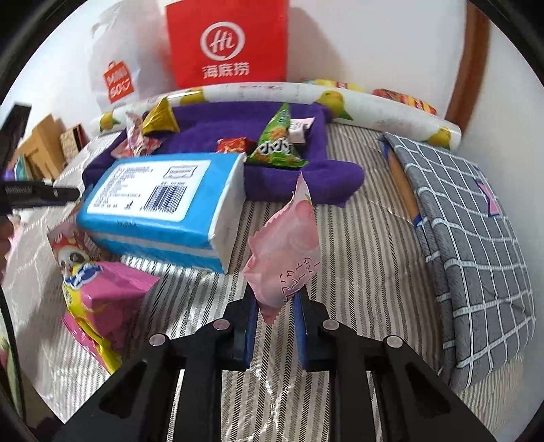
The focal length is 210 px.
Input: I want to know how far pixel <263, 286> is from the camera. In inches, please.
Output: 3.7 inches.
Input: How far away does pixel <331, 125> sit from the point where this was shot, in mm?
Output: 337 millimeters.
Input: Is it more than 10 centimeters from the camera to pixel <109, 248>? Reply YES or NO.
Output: YES.
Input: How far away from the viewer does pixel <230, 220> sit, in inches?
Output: 6.3 inches.
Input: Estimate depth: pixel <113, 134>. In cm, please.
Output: 35.5 centimeters.
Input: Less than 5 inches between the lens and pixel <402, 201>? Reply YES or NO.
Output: NO.
